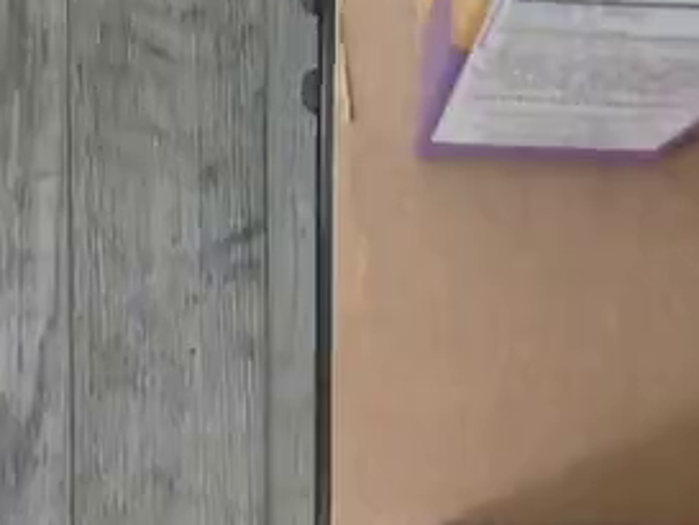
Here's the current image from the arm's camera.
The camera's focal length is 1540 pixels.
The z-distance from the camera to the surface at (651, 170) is 30.6 centimetres.
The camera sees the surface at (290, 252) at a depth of 37.5 centimetres.
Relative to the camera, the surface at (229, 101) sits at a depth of 37.8 centimetres.
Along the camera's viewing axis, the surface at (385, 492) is 30.3 centimetres out.
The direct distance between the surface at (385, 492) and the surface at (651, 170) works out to 8.2 centimetres.
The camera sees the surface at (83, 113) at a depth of 37.7 centimetres.
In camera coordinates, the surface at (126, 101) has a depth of 37.7 centimetres.
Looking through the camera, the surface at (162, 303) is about 37.4 centimetres away.
